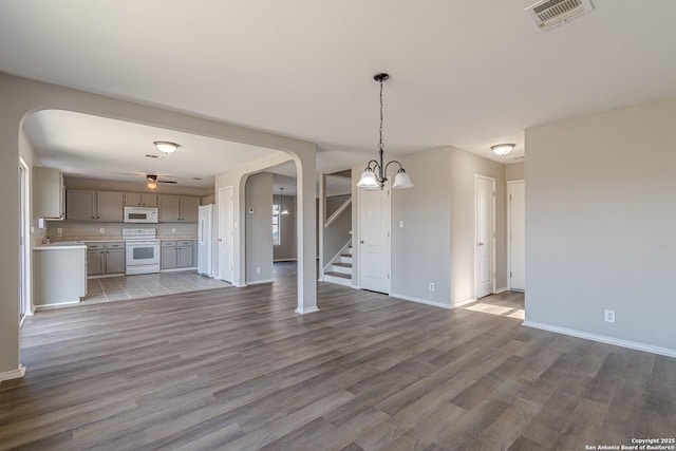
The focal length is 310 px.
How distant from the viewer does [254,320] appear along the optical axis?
425 centimetres

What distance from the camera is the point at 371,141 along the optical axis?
458 centimetres

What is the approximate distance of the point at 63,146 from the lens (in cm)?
493

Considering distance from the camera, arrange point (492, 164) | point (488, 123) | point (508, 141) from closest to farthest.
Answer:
1. point (488, 123)
2. point (508, 141)
3. point (492, 164)

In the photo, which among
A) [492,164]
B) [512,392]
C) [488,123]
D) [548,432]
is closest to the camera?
[548,432]

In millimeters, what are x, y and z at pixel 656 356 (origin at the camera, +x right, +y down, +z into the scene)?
(3091, 1271, 3049)

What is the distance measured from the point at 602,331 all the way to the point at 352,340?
276cm

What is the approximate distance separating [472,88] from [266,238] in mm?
5376

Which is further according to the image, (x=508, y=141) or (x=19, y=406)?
(x=508, y=141)

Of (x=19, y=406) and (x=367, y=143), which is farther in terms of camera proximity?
(x=367, y=143)

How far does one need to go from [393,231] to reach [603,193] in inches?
118

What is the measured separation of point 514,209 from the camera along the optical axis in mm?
6023

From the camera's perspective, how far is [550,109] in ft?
11.0

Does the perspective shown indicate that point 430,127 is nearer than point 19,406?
No

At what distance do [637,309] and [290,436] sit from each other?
3.66 m

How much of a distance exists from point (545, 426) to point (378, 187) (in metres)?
2.23

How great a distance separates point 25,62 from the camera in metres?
2.41

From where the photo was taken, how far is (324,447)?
5.94 ft

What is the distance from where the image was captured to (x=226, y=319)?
4.30 m

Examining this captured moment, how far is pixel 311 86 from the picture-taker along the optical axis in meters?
2.83

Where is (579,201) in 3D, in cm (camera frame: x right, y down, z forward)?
(278, -28, 362)

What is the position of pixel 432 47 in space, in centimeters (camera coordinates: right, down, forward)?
(67, -126, 221)

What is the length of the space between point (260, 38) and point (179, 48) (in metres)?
0.61
